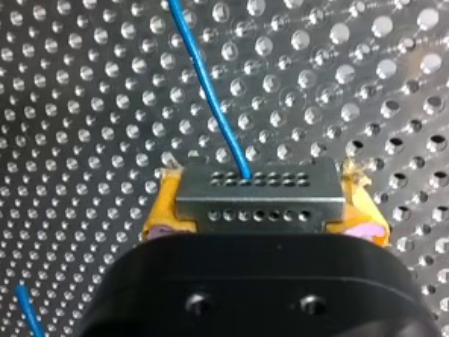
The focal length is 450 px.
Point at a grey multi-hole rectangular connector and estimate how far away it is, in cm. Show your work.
Position in the image: (288, 201)
Edge pixels: (176, 203), (341, 193)
Size in pixels = √((341 − 176)² + (203 − 193)²) = 165 px
Actual size ≈ 4.3 cm
Depth = focal length × actual size / size in pixels = 450 × 4.3 / 165 = 11.7 cm
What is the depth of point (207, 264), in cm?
8.1
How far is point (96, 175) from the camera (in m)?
0.32
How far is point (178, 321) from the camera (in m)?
0.07
